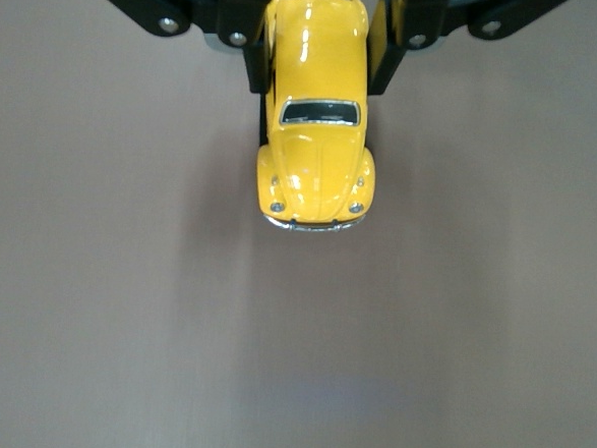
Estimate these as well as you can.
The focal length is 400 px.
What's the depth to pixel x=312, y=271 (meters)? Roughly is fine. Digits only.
0.17
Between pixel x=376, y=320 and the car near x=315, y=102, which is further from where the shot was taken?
pixel x=376, y=320
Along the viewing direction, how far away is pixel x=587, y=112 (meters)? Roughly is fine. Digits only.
0.18
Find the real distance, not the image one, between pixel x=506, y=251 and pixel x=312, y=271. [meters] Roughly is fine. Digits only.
0.08
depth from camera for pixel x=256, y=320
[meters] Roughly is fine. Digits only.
0.16
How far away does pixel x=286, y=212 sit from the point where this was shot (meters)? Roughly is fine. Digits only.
0.15
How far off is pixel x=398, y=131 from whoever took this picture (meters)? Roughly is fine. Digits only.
0.18
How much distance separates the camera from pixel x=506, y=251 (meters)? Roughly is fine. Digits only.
0.17
